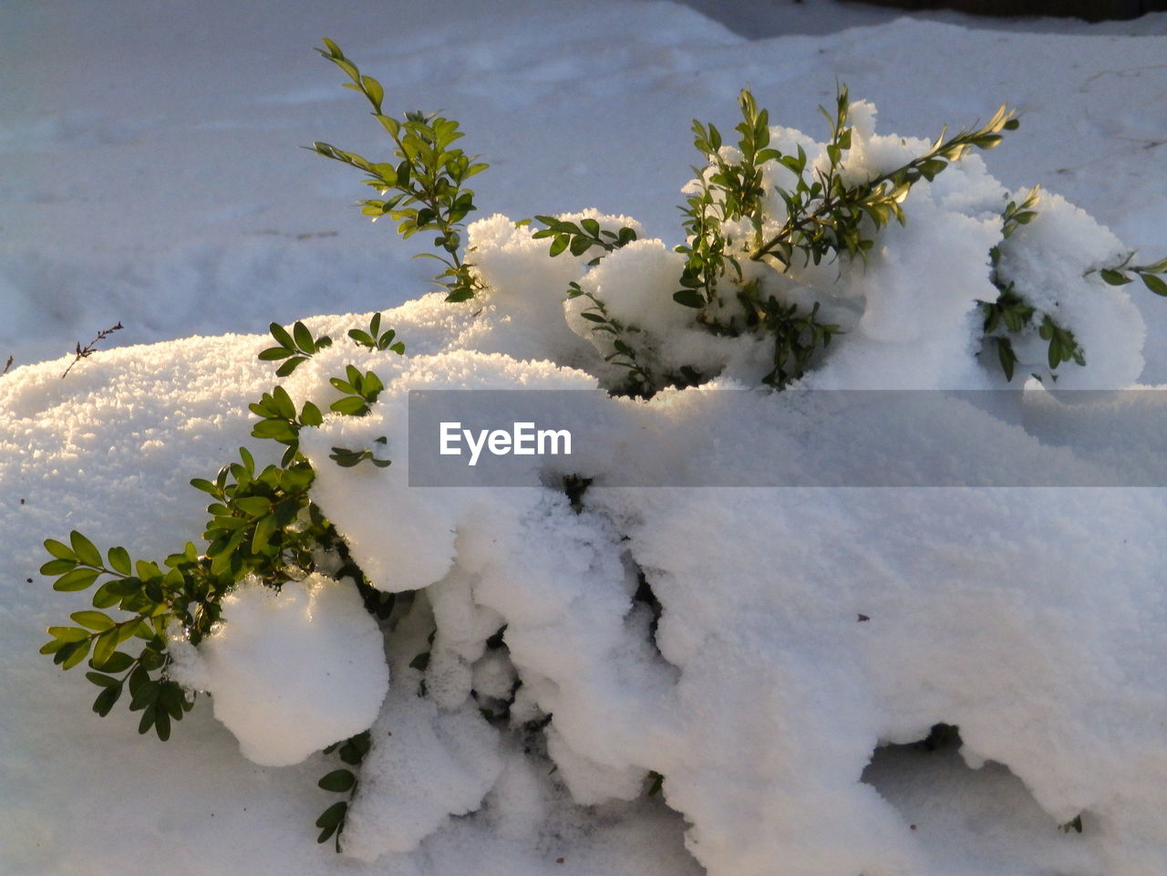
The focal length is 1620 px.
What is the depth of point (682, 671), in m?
0.786
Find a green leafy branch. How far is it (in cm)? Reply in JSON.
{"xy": [857, 203], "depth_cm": 79.0}
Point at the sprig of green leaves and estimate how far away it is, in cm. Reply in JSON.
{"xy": [417, 179], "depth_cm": 89.5}
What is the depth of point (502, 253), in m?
0.931
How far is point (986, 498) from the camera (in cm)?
79.1
